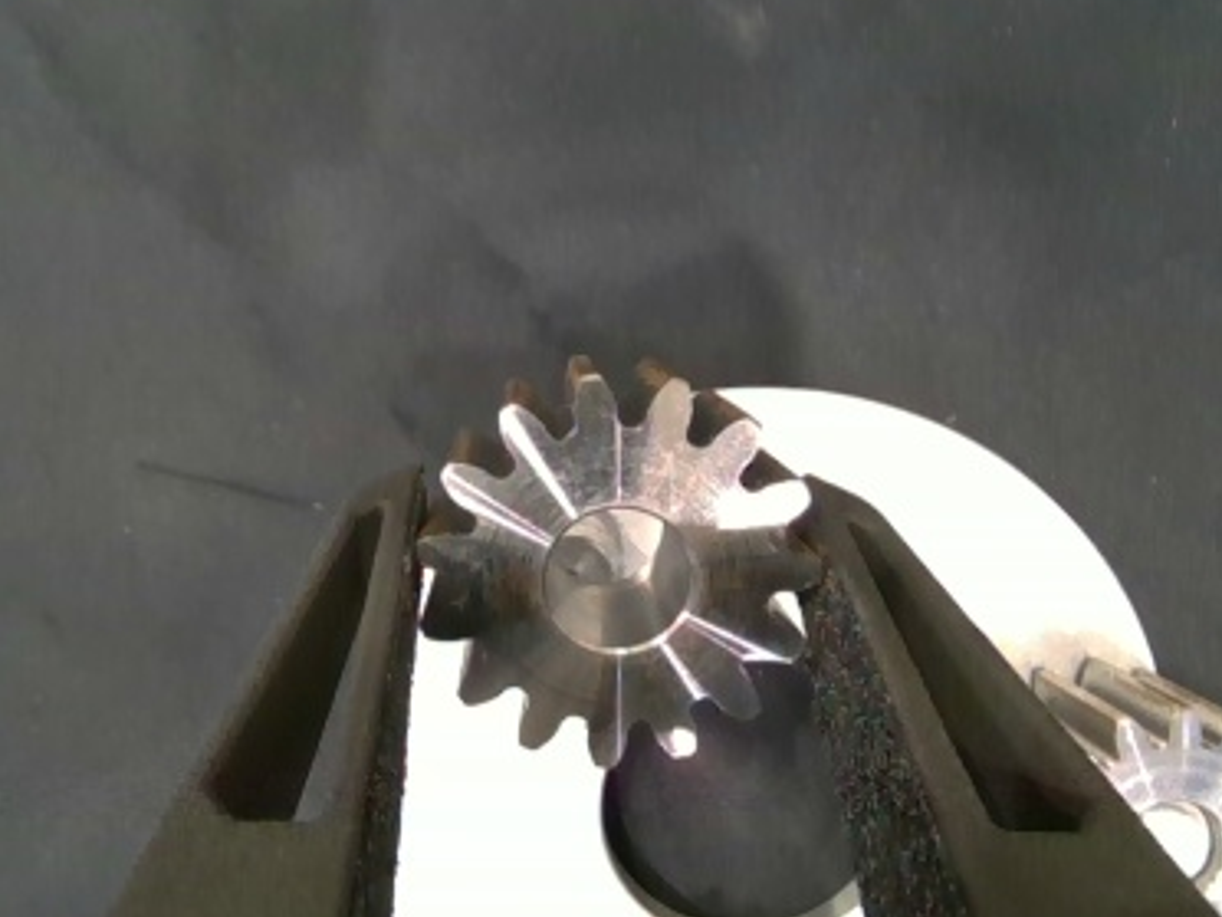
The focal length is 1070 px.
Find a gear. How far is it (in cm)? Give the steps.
Pixel: (625, 560)
Edge pixels: (476, 464), (750, 662)
Apparent size = √((750 - 476)² + (662 - 464)²) = 338 px
Actual size ≈ 3.6 cm
Depth = focal length · actual size / apparent size = 1070 · 3.6 / 338 = 11.4 cm
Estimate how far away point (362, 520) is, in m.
0.110
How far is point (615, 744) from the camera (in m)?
0.113
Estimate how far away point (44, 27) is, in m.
0.168
